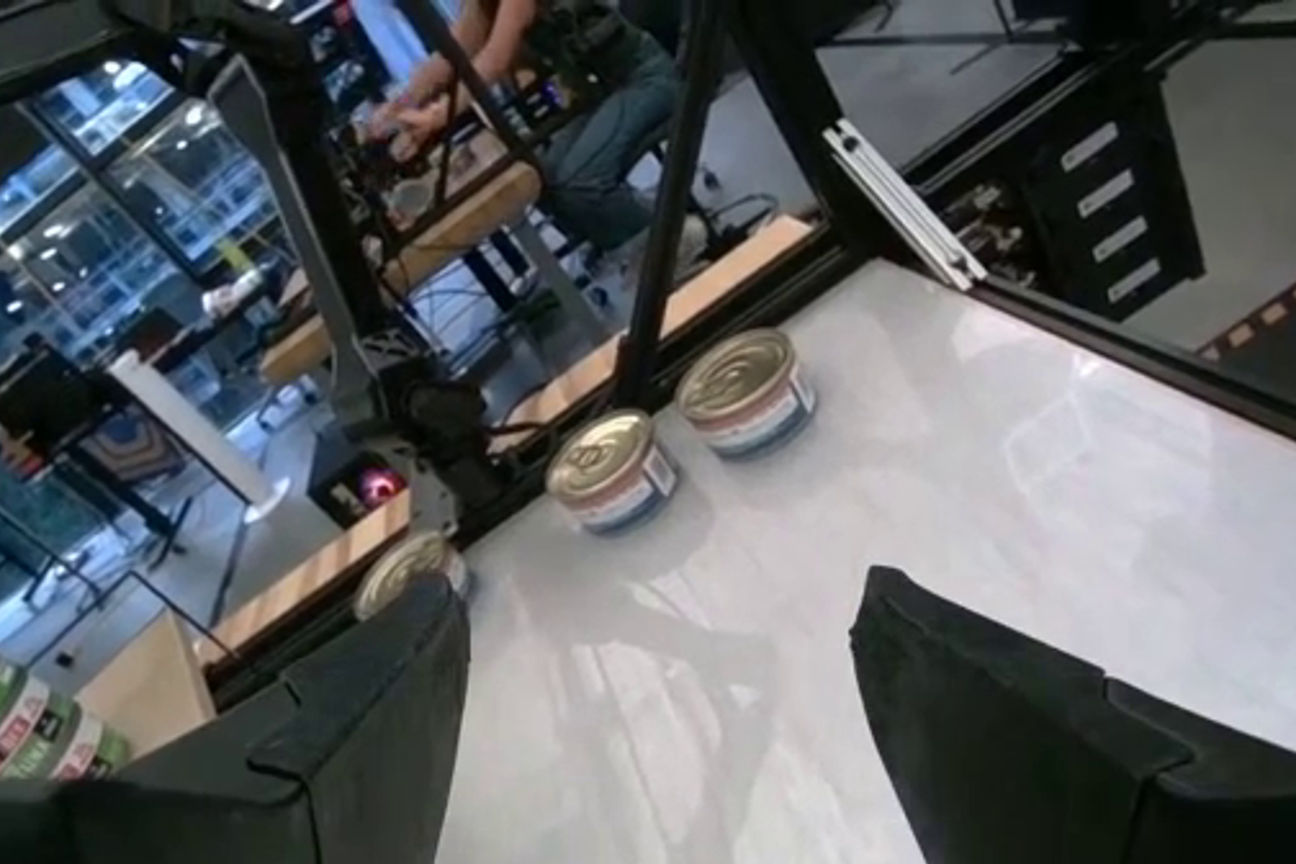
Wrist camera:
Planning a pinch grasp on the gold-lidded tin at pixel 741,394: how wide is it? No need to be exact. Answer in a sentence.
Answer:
The span of the gold-lidded tin at pixel 741,394 from edge to edge is 8 centimetres.
